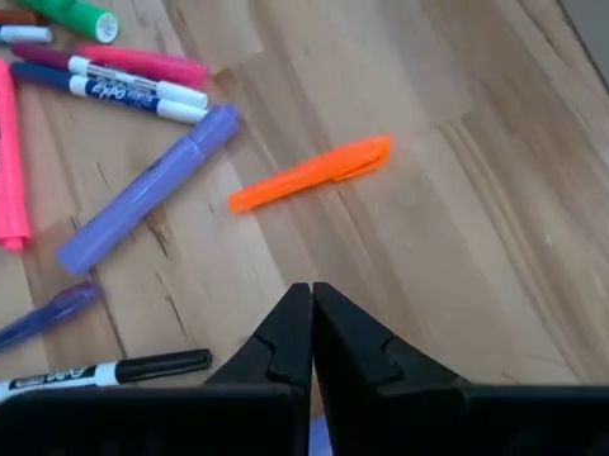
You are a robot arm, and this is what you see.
Please tell me the depth of the spot at 530,297 as seen from the camera.

194 mm.

Can you tell me whether the spot at 187,156 or the spot at 5,27 is closer to the camera?

The spot at 187,156.

What depth would a depth sensor at the camera report for the spot at 83,141?

233 mm.

